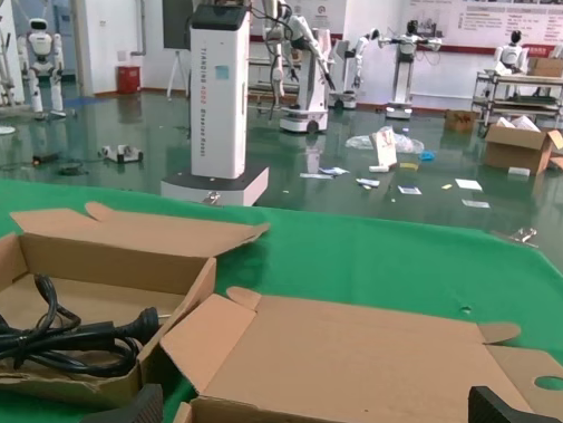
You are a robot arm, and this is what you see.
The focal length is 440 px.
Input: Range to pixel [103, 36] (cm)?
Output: 652.6 centimeters, roughly.
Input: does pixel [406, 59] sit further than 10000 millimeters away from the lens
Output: no
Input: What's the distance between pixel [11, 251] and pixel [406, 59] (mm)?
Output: Roughly 6838 millimeters in a straight line.
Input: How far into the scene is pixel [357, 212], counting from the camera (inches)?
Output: It's about 122.0 inches away.
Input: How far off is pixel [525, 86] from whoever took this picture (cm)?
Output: Its depth is about 571.0 centimeters.
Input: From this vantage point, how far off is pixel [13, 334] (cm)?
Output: 37.3 centimeters, roughly.
